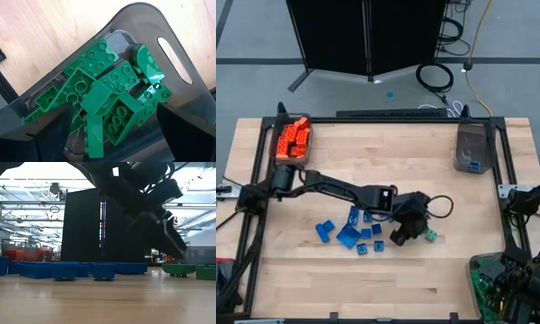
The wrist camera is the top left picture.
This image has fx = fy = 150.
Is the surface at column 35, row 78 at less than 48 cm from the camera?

Yes.

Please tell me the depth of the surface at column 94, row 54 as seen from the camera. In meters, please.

That's 0.166 m.

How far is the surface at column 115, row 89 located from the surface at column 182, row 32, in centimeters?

Looks like 12.2 cm.

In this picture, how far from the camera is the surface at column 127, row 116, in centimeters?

Somewhere near 16.3 cm.

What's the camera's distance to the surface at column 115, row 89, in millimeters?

Estimated at 173 mm.

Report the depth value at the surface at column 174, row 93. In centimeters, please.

21.5 cm from the camera.

